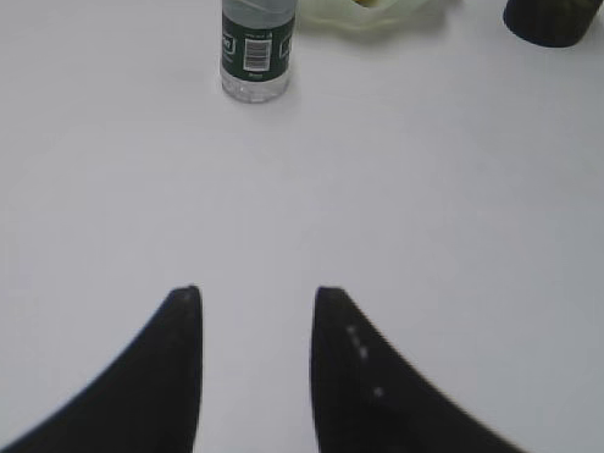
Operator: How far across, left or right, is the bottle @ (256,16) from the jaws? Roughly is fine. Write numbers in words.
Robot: Right by six millimetres
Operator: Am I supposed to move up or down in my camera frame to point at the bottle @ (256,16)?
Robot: Up
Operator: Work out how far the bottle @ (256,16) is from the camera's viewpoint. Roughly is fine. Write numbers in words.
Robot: Four hundred forty-seven millimetres
